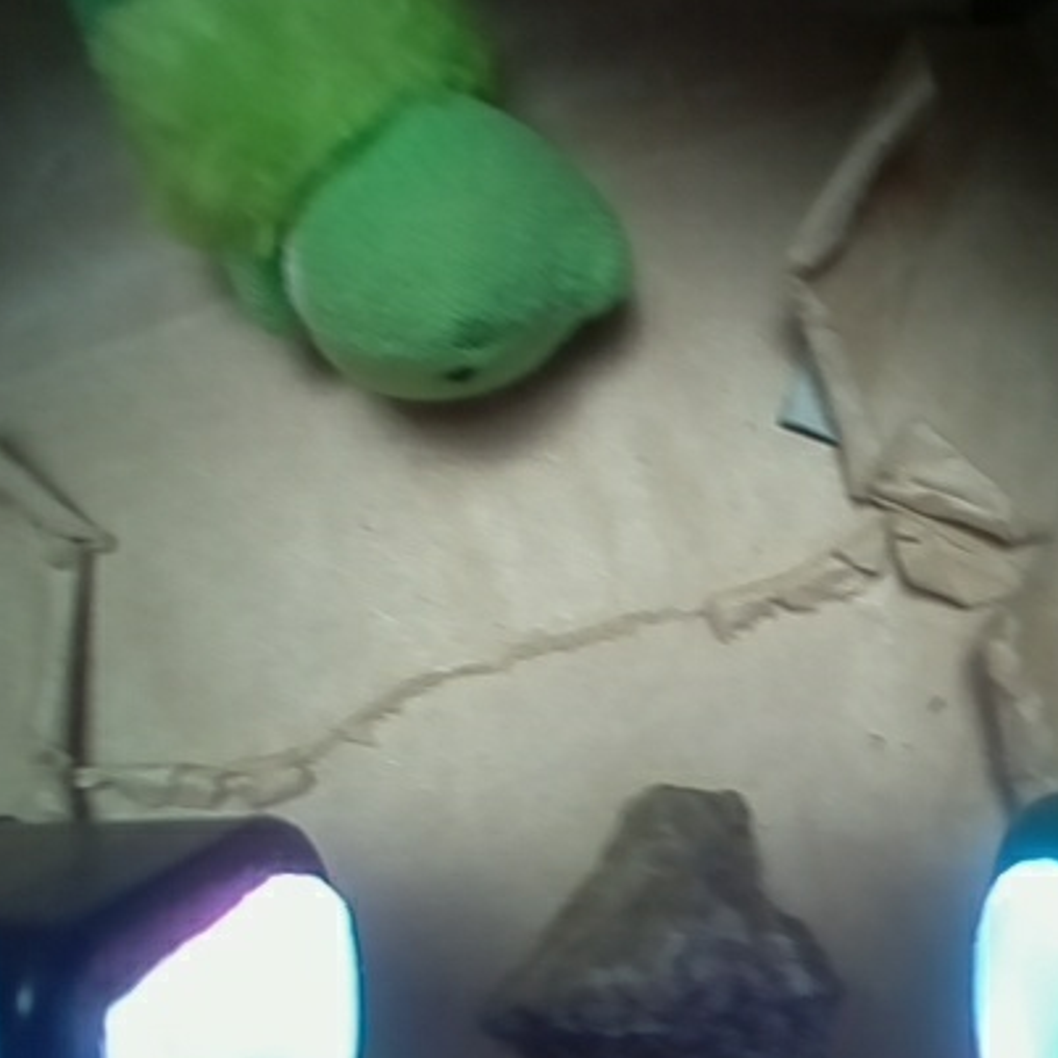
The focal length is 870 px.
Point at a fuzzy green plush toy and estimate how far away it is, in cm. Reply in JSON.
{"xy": [296, 75], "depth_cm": 8.5}
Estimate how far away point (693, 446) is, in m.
0.114
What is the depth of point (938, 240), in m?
0.115
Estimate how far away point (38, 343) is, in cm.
11.6
